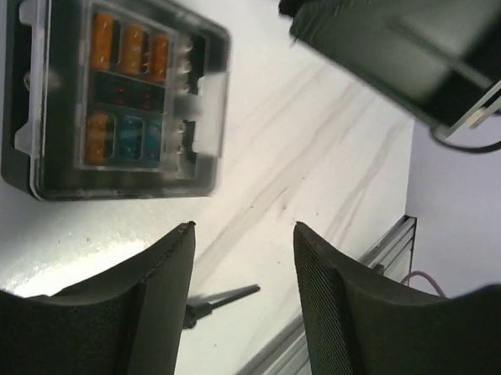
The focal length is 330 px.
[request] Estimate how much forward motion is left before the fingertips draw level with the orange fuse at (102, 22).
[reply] Around 4cm
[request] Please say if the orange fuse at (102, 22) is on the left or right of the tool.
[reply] Left
